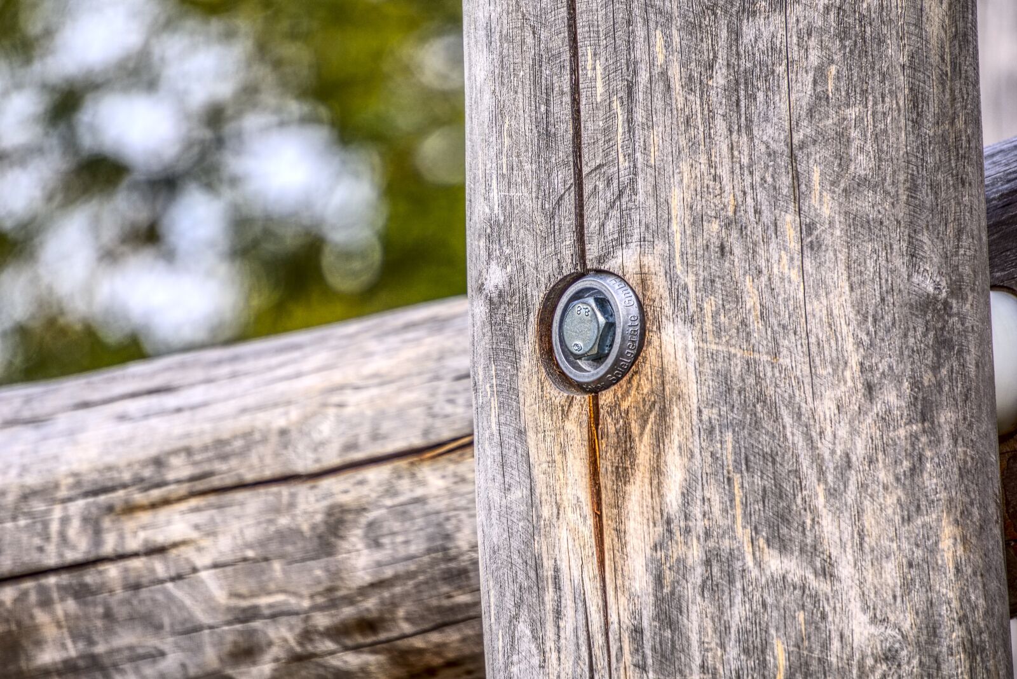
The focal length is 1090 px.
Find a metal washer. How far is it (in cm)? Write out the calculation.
Location: (621, 332)
Endpoints: (592, 392), (611, 273)
Size in pixels = √((611 − 592)² + (392 − 273)²) = 121 px
Physical size ≈ 4.4 cm
Depth = focal length × physical size ÷ size in pixels = 1090 × 4.4 ÷ 121 = 39.6 cm
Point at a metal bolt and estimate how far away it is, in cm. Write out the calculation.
Location: (589, 327)
Endpoints: (585, 360), (593, 295)
Size in pixels = √((593 − 585)² + (360 − 295)²) = 65 px
Physical size ≈ 2.4 cm
Depth = focal length × physical size ÷ size in pixels = 1090 × 2.4 ÷ 65 = 40.2 cm
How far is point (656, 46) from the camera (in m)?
0.392
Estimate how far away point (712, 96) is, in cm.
38.6
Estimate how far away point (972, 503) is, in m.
0.381
